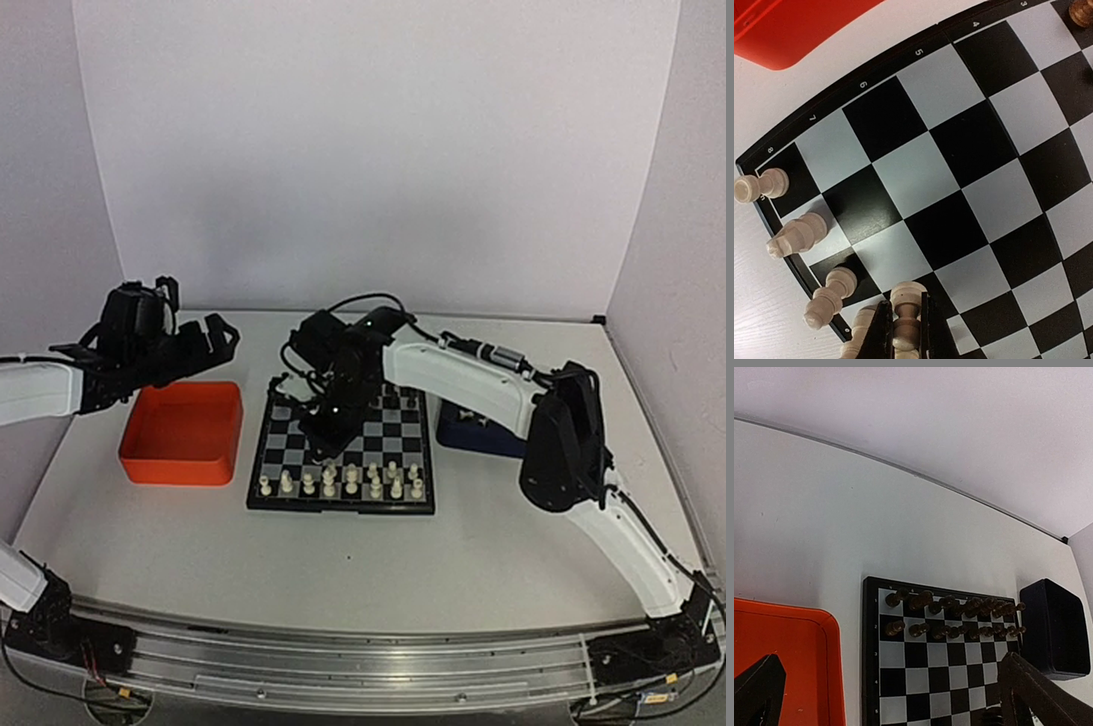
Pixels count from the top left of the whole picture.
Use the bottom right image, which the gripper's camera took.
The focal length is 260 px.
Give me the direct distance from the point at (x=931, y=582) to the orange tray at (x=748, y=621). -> around 25.2 centimetres
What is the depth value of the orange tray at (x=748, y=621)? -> around 21.6 centimetres
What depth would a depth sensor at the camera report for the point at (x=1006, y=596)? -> around 45.2 centimetres
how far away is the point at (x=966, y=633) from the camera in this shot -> around 31.0 centimetres
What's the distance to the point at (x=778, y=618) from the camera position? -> around 23.6 centimetres
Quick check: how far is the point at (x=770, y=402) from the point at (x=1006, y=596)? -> around 54.6 centimetres
